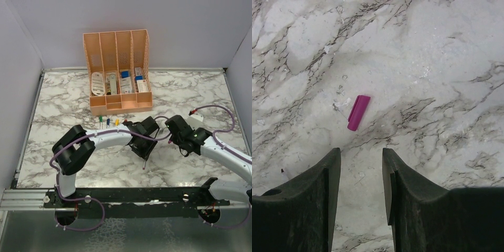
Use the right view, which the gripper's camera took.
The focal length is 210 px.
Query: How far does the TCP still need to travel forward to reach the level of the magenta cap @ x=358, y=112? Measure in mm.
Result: Looks like 76 mm.
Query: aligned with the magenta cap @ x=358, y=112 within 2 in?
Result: yes
